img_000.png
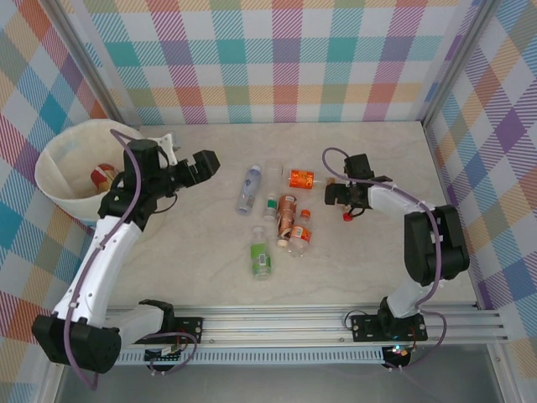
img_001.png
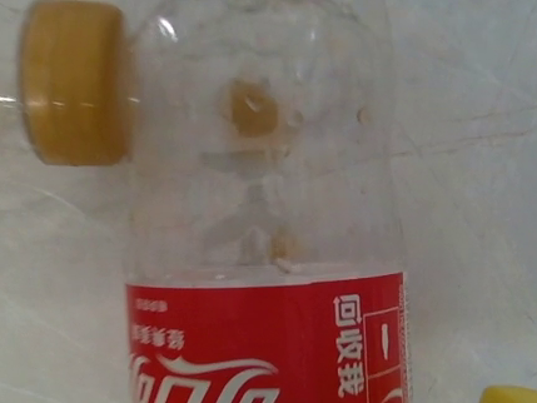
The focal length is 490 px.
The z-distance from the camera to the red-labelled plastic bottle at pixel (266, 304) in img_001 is 8.1 centimeters.
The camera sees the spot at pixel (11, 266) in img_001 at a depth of 14.3 centimeters.
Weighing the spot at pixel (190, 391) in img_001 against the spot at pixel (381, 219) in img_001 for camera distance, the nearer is the spot at pixel (190, 391) in img_001.
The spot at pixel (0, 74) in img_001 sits 14.8 centimeters from the camera.
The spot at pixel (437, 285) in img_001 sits 14.2 centimeters from the camera.
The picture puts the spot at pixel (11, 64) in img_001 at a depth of 14.8 centimeters.
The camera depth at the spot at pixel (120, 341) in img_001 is 14.1 centimeters.
